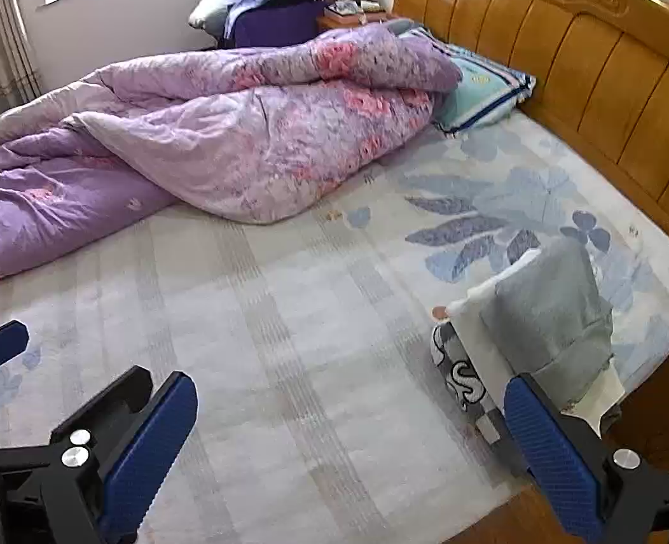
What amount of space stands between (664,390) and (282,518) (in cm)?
104.2

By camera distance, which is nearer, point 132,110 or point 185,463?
point 185,463

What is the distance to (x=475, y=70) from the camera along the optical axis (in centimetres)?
118.1

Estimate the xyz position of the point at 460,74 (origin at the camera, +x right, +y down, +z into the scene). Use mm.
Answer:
(371, -588, 1012)

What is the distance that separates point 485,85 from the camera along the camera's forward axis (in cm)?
113.4

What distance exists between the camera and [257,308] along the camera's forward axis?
0.77m

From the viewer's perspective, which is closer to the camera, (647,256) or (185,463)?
(185,463)

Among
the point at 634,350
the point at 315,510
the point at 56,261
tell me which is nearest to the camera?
the point at 315,510

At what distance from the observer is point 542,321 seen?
480 mm

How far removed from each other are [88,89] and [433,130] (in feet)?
4.06

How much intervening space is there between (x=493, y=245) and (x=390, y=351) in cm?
37.0

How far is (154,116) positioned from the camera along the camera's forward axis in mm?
956

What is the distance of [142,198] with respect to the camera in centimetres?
88.9

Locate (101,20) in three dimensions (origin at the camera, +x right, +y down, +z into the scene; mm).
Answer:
(-1812, -1921, 2142)

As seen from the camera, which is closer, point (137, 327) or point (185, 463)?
point (185, 463)

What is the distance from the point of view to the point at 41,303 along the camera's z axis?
756 millimetres

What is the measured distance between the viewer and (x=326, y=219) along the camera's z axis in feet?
3.01

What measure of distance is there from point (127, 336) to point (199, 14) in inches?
92.10

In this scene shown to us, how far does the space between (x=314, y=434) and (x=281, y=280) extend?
1.090 feet

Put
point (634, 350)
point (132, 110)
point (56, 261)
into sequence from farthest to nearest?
point (132, 110) > point (56, 261) > point (634, 350)

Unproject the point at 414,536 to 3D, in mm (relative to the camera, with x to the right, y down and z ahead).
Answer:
(122, 416, 503)

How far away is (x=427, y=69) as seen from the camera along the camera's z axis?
0.94m

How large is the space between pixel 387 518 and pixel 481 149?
1.00 meters
